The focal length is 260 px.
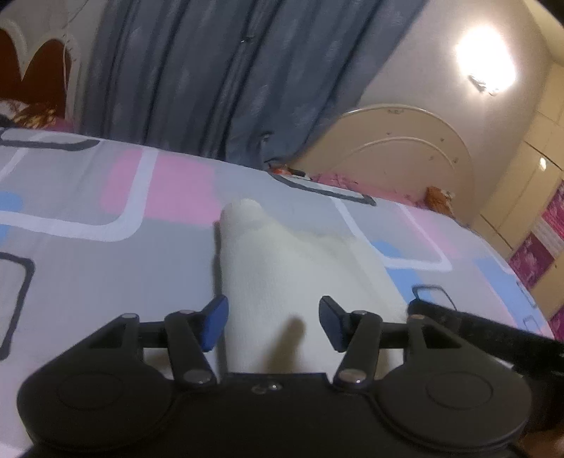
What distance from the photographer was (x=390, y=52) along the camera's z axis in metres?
0.982

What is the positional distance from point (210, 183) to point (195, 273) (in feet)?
0.582

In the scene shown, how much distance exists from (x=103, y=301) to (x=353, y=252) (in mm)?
272

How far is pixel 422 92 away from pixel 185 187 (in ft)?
5.265

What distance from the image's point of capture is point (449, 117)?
1.387 m

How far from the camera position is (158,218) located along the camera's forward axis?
27.4cm

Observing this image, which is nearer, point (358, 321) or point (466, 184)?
point (358, 321)

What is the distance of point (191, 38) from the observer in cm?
84.6

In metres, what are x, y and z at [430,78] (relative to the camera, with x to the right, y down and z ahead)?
(0.954, -0.997, 1.188)

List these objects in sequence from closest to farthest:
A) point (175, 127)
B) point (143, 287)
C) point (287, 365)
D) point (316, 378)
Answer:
point (316, 378)
point (287, 365)
point (143, 287)
point (175, 127)

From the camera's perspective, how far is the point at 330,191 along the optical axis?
0.523 metres

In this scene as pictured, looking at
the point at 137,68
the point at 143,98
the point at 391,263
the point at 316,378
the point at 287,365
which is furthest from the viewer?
the point at 143,98

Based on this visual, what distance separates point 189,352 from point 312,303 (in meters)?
0.145

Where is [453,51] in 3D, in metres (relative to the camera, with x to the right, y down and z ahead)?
(1.139, -1.211, 1.063)

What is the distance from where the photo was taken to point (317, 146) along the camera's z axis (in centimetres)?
135.4

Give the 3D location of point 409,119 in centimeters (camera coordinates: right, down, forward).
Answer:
(82.1, -73.8, 135.0)

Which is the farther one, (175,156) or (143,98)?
(143,98)

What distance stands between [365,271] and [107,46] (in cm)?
130.3

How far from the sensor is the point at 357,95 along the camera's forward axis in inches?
44.37

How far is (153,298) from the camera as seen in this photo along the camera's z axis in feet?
0.650

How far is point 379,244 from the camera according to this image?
0.426 m

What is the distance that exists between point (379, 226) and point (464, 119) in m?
1.731
